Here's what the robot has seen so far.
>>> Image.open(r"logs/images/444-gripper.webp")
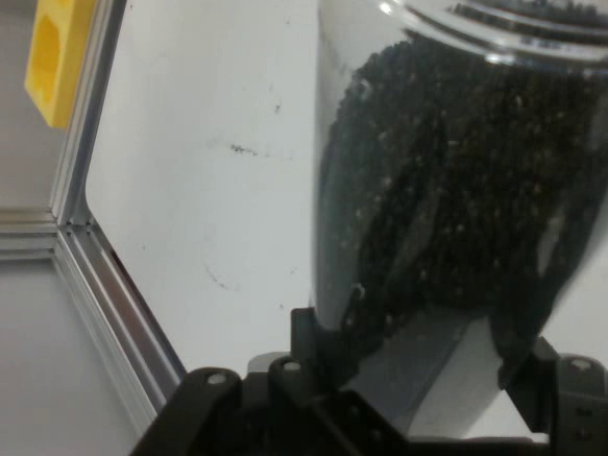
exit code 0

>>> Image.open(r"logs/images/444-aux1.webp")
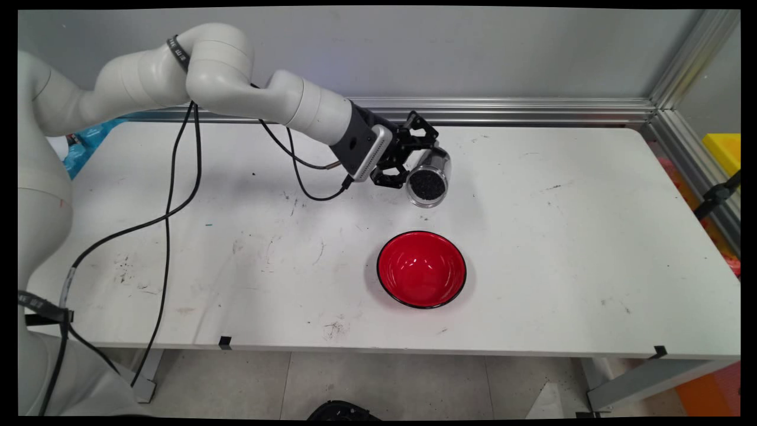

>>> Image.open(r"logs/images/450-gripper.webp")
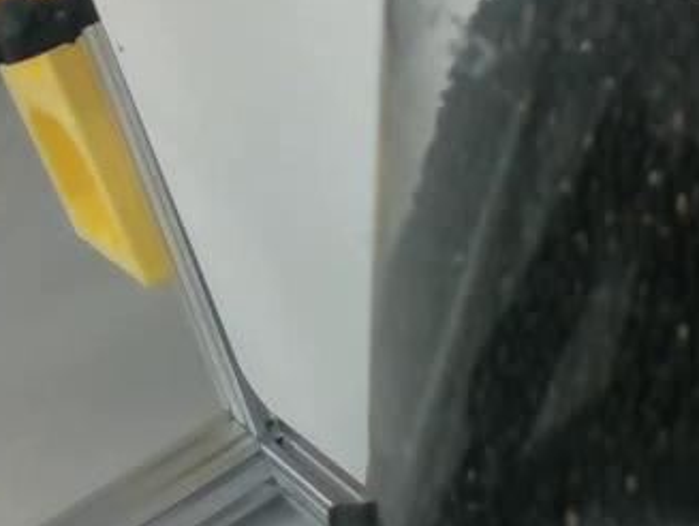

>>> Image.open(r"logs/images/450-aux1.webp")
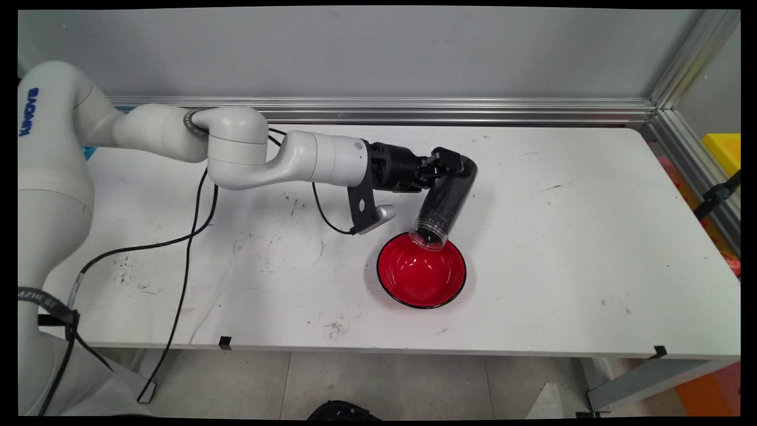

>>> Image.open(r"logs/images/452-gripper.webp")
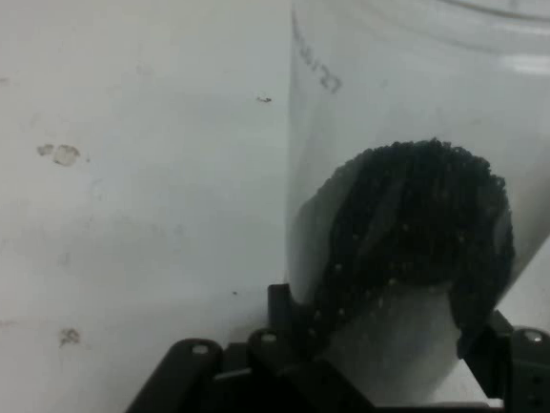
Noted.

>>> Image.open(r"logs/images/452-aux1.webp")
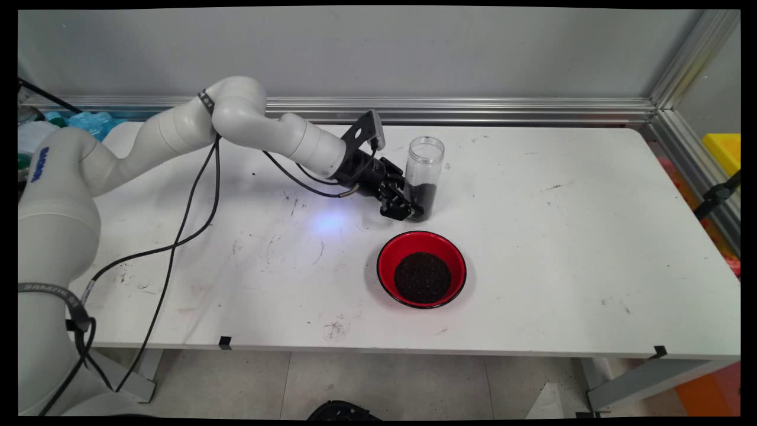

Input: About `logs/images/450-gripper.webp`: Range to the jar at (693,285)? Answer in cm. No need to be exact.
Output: about 12 cm
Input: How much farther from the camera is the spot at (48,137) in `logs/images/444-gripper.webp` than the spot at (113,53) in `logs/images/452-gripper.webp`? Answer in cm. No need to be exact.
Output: 84 cm
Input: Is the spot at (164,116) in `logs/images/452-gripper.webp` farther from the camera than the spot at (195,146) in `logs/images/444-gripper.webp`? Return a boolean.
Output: false
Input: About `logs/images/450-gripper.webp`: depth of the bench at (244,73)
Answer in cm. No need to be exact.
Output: about 56 cm
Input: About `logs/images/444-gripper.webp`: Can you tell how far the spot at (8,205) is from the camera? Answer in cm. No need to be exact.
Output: about 90 cm
